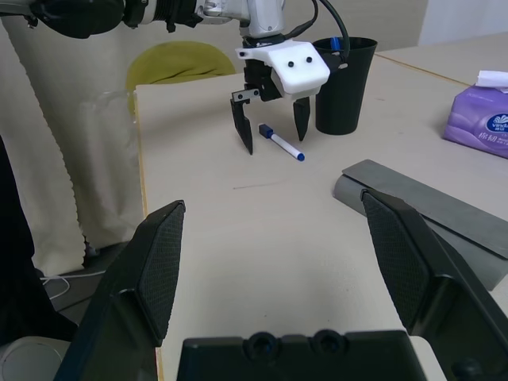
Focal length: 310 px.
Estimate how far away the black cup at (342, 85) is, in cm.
41.2
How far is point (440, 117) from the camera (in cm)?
45.8
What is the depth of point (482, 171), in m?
0.342
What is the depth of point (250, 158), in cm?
39.1
